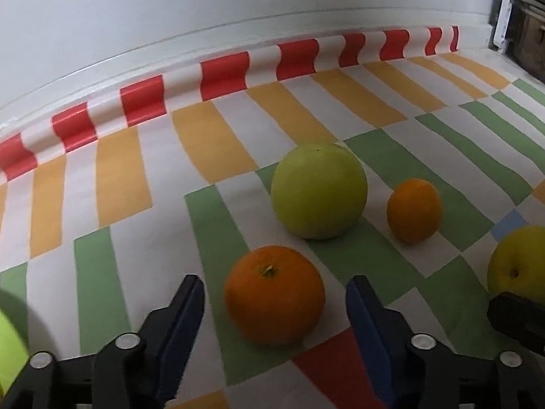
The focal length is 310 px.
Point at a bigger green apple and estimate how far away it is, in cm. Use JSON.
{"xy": [319, 190], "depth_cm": 14.3}
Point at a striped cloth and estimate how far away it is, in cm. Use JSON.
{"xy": [125, 181], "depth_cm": 20.2}
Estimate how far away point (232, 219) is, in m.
0.176
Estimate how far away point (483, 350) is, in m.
0.113
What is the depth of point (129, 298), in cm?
14.3
